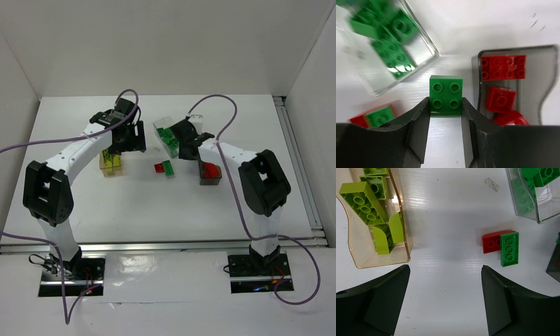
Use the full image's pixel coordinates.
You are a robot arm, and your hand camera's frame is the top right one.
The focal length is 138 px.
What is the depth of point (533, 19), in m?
0.188
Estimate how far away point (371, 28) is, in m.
0.153
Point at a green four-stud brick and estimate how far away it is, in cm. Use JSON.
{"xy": [446, 91], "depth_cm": 13.1}
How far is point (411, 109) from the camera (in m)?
0.106
